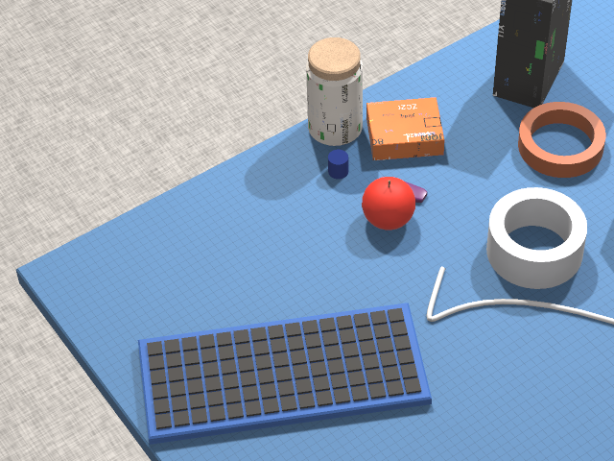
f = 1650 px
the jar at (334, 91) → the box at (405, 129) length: 0.11 meters
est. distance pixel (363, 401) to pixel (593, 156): 0.44 meters
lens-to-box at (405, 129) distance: 1.98 meters
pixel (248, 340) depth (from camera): 1.80 meters
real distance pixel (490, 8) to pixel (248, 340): 1.66 meters
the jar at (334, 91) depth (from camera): 1.92 meters
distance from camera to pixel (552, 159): 1.95 meters
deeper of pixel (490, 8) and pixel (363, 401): Pixel (490, 8)
